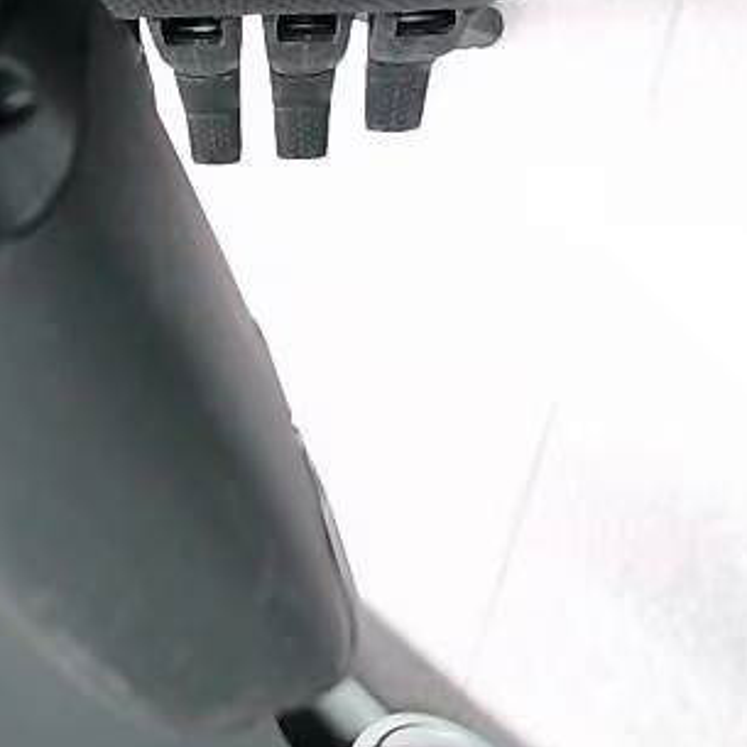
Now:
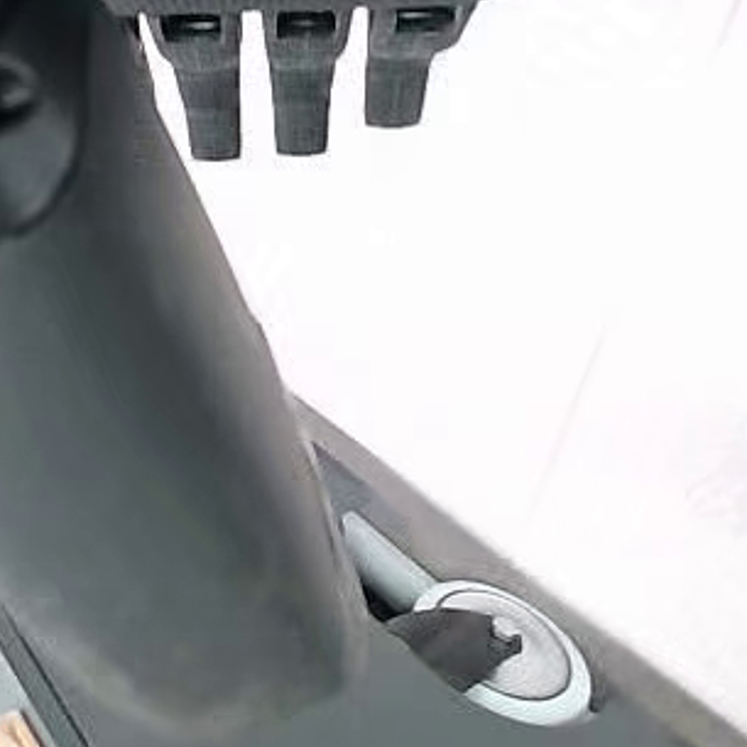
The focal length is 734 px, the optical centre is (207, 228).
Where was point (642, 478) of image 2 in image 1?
[591, 595]
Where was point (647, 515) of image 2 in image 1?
[598, 637]
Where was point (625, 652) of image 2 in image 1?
out of view
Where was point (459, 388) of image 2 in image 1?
[401, 490]
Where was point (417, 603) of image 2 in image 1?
[357, 740]
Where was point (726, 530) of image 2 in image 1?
[680, 655]
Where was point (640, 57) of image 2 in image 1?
[557, 142]
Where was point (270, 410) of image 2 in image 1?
on the gripper
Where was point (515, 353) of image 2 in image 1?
[455, 453]
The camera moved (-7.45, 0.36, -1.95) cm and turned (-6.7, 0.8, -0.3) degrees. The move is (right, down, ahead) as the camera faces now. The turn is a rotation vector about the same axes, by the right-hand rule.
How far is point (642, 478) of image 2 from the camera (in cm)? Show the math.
In image 1: (591, 595)
Lens distortion: small
Corrected for the turn = (591, 595) rotated by (6.7, -0.8, 0.3) degrees = (558, 493)
Shift in x = 558 - 642 = -84 px
Pixels from centre = 558 - 207 = 351 px
Depth = (focal length * move right - pixels from centre * move ahead) / shift = (734 * (-7.45) - 351 * (-1.95)) / (-84) = (-5468.3 - (-684.45)) / (-84) = -4783.85 / (-84) = 57.0 cm
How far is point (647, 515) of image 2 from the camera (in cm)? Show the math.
In image 1: (598, 637)
Lens distortion: small
Corrected for the turn = (598, 637) rotated by (6.7, -0.8, 0.3) degrees = (562, 530)
Shift in x = 562 - 647 = -85 px
Pixels from centre = 562 - 207 = 355 px
Depth = (focal length * move right - pixels from centre * move ahead) / shift = (734 * (-7.45) - 355 * (-1.95)) / (-85) = (-5468.3 - (-692.25)) / (-85) = -4776.05 / (-85) = 56.2 cm
